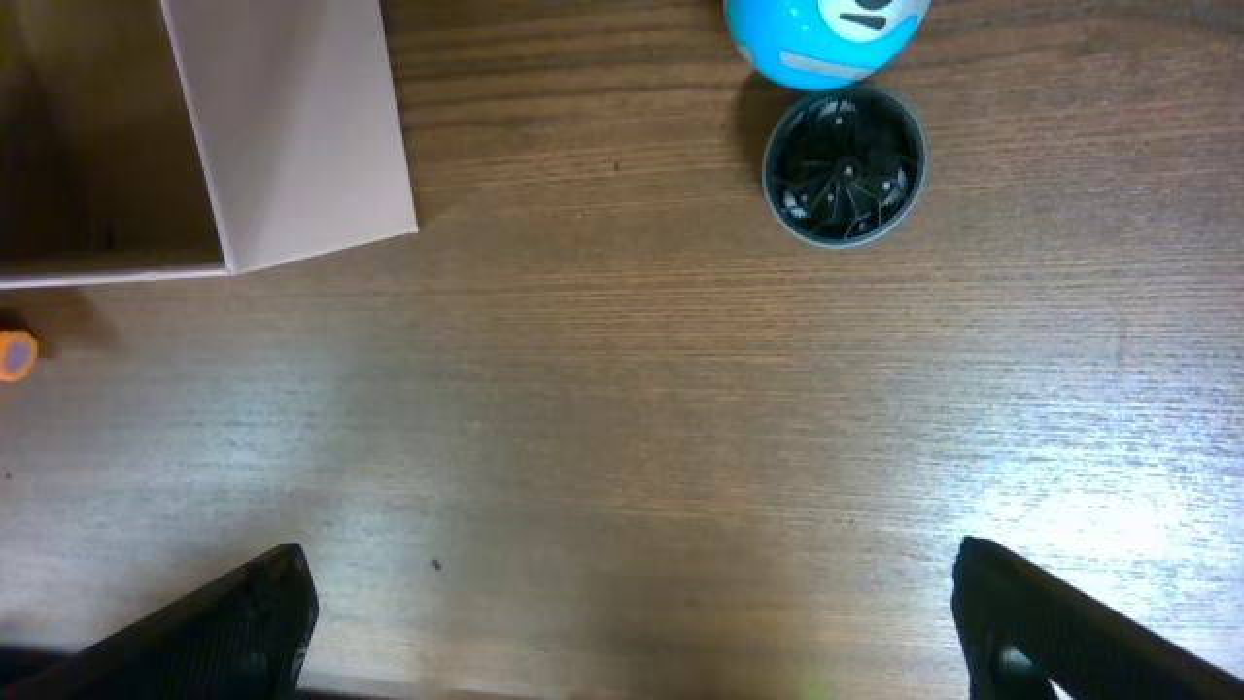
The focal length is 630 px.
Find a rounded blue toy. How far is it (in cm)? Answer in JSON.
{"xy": [813, 41], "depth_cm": 17.4}
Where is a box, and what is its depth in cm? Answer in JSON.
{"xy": [123, 146], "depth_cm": 29.6}
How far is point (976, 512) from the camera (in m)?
0.259
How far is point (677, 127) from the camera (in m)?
0.239
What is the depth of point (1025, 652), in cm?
7.7
